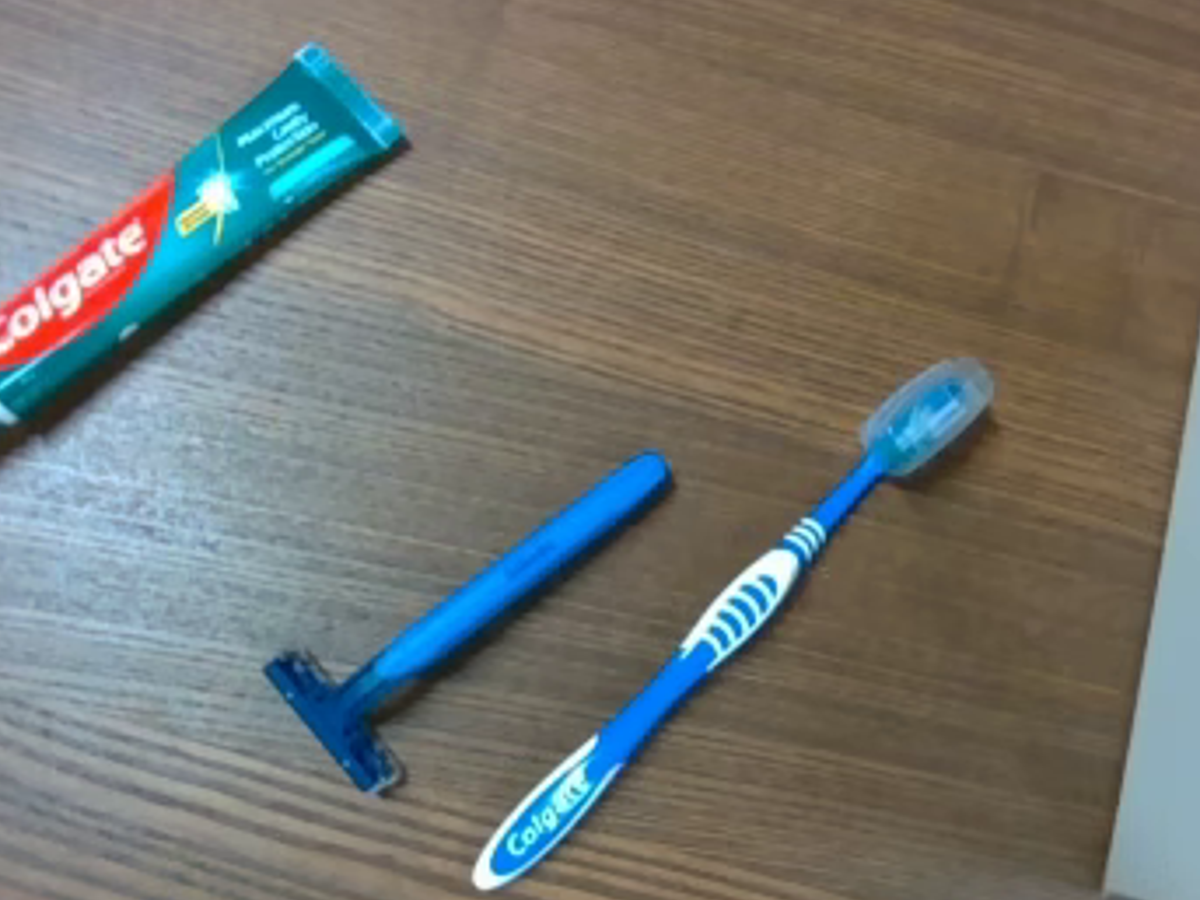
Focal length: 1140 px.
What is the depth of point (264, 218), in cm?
29.0
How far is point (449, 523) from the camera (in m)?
0.299
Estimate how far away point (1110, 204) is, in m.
0.342
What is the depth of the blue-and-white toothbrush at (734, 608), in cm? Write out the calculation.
Physical size ≈ 18.7 cm
Edges: (472, 874), (977, 364)
Apparent size = √((977 - 472)² + (874 - 364)²) = 718 px
Depth = focal length × physical size / apparent size = 1140 × 18.7 / 718 = 29.7 cm
